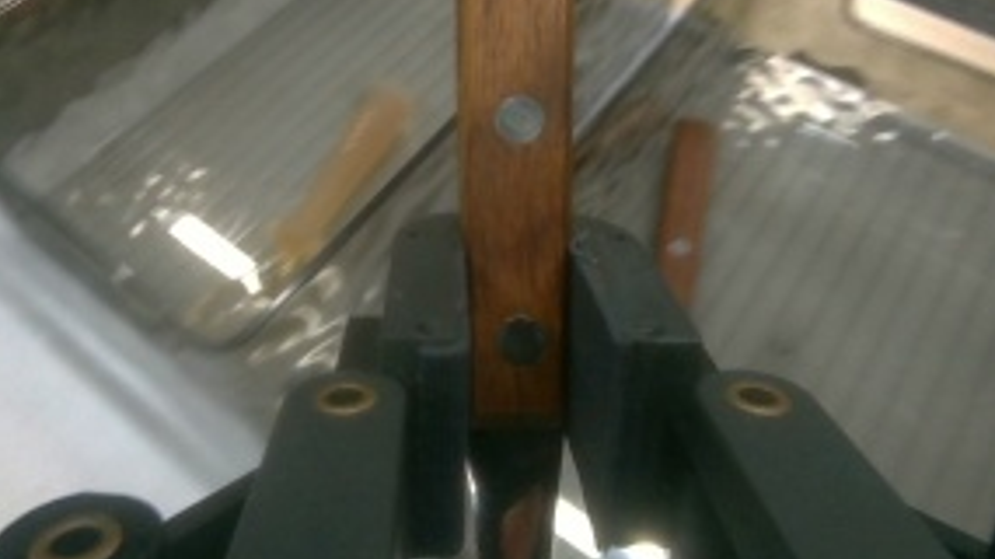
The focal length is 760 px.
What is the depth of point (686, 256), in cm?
25.9
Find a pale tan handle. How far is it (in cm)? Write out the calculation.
Location: (357, 158)
Opposite edges: (281, 265), (404, 91)
Apparent size = sqrt((404 - 281)**2 + (265 - 91)**2) = 213 px
True size ~ 8.6 cm
Distance from the camera = focal length * true size / apparent size = 760 * 8.6 / 213 = 30.7 cm
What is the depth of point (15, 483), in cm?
23.7
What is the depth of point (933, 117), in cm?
30.1
